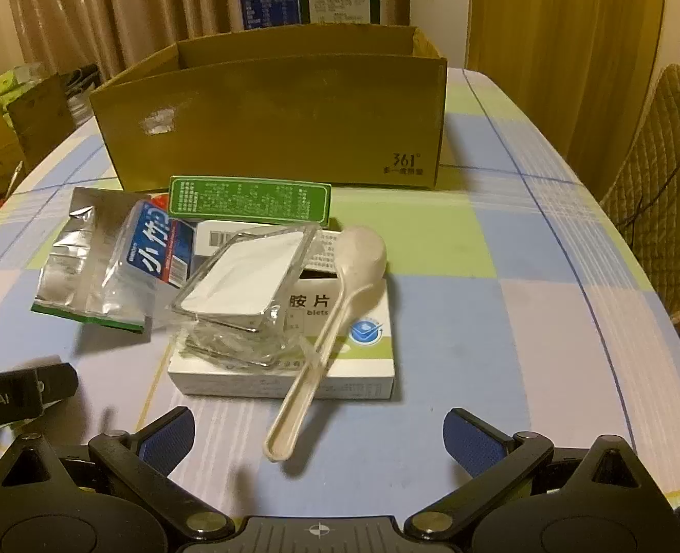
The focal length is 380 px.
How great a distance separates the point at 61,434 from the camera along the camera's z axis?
0.542ft

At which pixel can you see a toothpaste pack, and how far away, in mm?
(158, 246), 224 mm

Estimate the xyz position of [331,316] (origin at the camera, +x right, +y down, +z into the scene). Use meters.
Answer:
(-0.004, 0.020, 0.192)

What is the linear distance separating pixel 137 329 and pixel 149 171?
199 mm

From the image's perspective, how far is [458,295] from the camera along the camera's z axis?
25.0 cm

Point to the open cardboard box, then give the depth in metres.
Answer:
(279, 118), 0.303 metres

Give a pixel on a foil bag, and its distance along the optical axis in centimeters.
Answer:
[73, 267], 20.3 centimeters

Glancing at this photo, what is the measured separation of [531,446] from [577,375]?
0.161 m

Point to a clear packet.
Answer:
(243, 282)

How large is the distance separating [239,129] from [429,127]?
0.539 feet

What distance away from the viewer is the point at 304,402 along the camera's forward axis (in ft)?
0.550

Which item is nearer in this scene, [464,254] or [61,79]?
[464,254]

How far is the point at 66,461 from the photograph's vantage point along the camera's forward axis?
0.209 feet

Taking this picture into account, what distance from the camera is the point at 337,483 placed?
16.0 cm

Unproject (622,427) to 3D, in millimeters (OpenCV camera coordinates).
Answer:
(174, 85, 170)

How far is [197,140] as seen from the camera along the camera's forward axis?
0.317m

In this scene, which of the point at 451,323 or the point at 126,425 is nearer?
the point at 126,425

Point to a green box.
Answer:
[251, 200]

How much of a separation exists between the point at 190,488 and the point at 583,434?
215mm

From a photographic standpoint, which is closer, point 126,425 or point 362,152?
point 126,425

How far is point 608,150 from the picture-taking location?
0.774m

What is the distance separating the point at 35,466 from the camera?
5.8 centimetres

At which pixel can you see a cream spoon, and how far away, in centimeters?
(328,334), 18.9 centimeters
